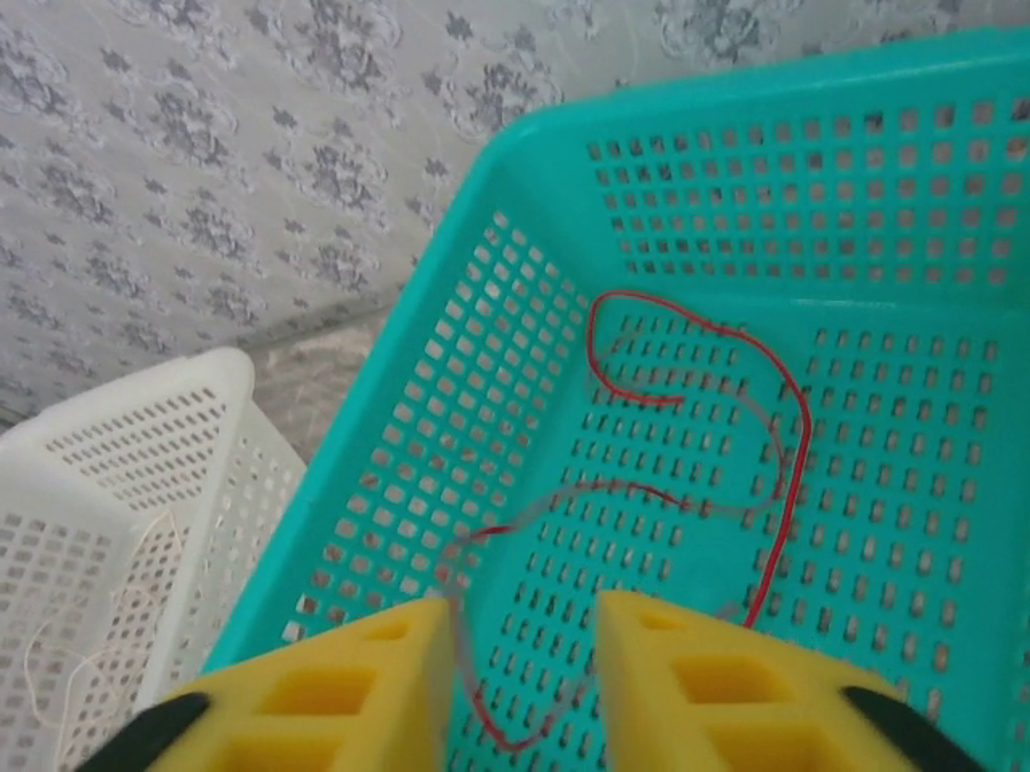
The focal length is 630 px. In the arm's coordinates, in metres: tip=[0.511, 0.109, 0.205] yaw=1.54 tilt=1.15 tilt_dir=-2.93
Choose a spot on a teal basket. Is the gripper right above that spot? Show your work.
Teal basket: pixel (483, 209)
Going straight down, the gripper lands at: (763, 755)
Gap right in the picture ≈ -0.055 m
Gap up in the picture ≈ 0.216 m
Picture right, in the arm's axes = (cos(yaw), sin(yaw)) = (cos(1.54), sin(1.54)) = (0.031, 1.000)
Picture up, in the arm's axes = (-sin(yaw), cos(yaw)) = (-1.000, 0.031)
Move = gap right × picture right + gap up × picture up = -0.055 × (0.031, 1.000) + 0.216 × (-1.000, 0.031) = (-0.218, -0.048) m
New position = tip + move = (0.511, 0.109) + (-0.218, -0.048) = (0.293, 0.061) m
Distance to move = √((-0.218)² + (-0.048)²) = 0.223 m
Lined up (within 0.02 m)? 0.223 ≥ 0.02, so no
